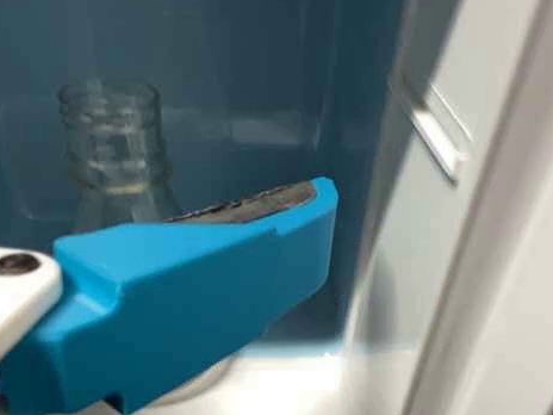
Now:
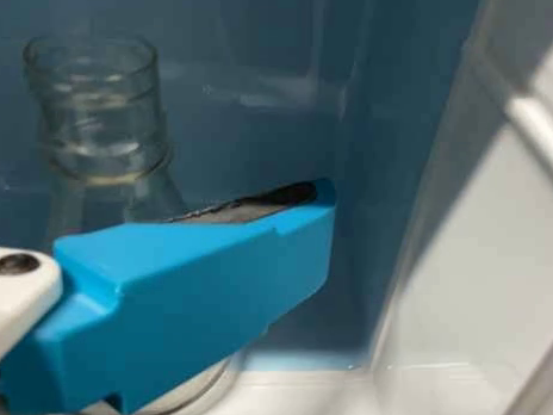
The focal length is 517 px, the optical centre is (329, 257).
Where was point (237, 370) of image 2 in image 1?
[230, 362]
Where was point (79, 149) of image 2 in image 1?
[98, 166]
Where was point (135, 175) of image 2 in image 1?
[142, 186]
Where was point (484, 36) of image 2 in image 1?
[399, 71]
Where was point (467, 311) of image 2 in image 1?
[401, 280]
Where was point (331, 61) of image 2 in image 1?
[307, 101]
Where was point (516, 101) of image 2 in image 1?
[416, 115]
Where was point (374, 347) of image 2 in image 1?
[347, 337]
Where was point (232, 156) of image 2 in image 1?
[226, 186]
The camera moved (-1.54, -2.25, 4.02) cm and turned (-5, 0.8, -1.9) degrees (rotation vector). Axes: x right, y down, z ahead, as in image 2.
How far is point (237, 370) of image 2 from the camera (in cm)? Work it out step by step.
Match in image 1: (230, 362)
Lens distortion: small
With the camera's turn undone = (230, 362) rotated by (5, -0.8, 1.9) degrees = (221, 313)
Shift in y = 313 − 370 = -57 px
Pixels from centre = 313 − 257 = 56 px
Depth = (focal length × move down − pixels from centre × move ahead) / shift = (517 × (-2.25) − 56 × 4.02) / (-57) = (-1163.25 − 225.12) / (-57) = -1388.37 / (-57) = 24.4 cm
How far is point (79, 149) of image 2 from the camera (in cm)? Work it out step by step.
Match in image 1: (98, 166)
Lens distortion: small
With the camera's turn undone = (98, 166) rotated by (5, -0.8, 1.9) degrees = (88, 110)
Shift in y = 110 − 149 = -39 px
Pixels from centre = 110 − 257 = -147 px
Depth = (focal length × move down − pixels from centre × move ahead) / shift = (517 × (-2.25) − (-147) × 4.02) / (-39) = (-1163.25 − (-590.94)) / (-39) = -572.31 / (-39) = 14.7 cm
